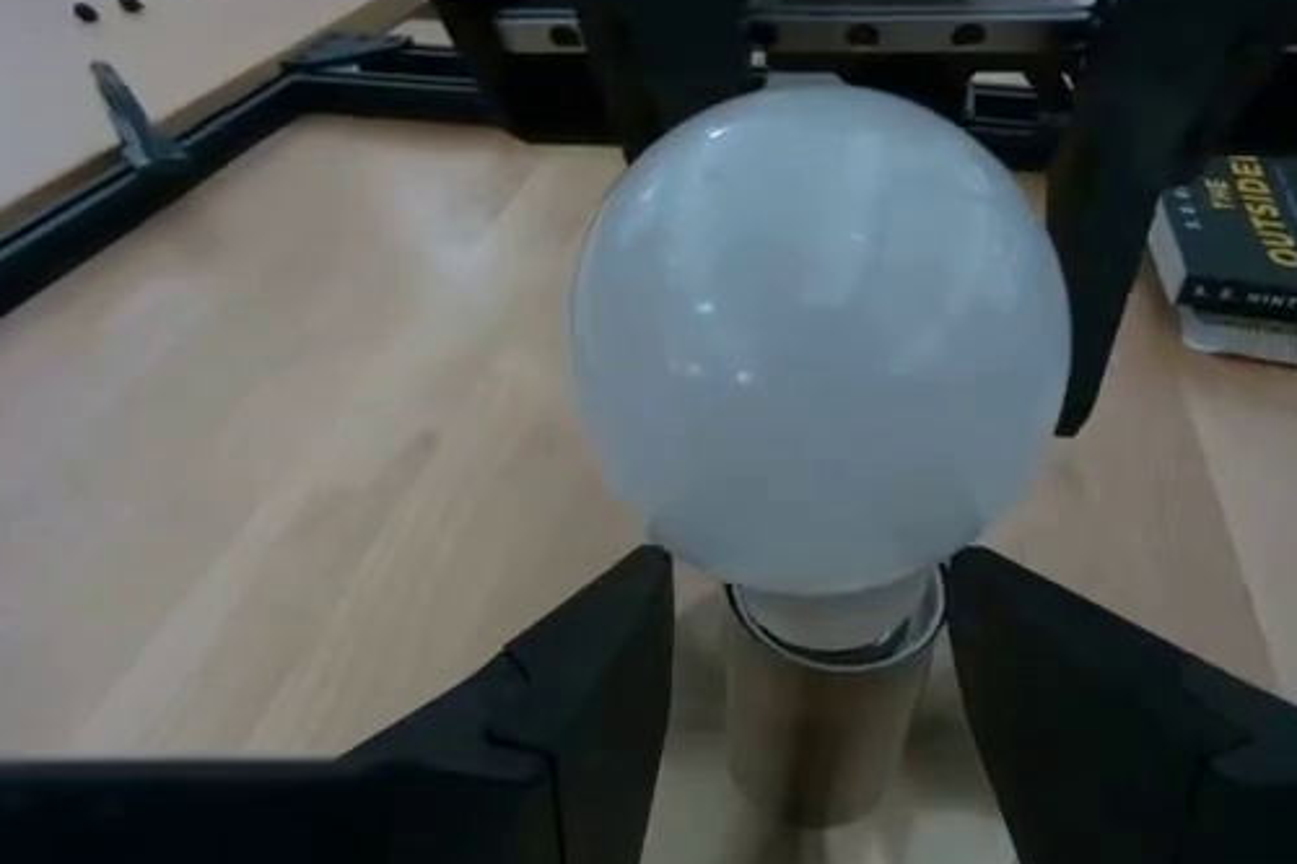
The white lightbulb: how wide? Round it.
Answer: about 6 centimetres
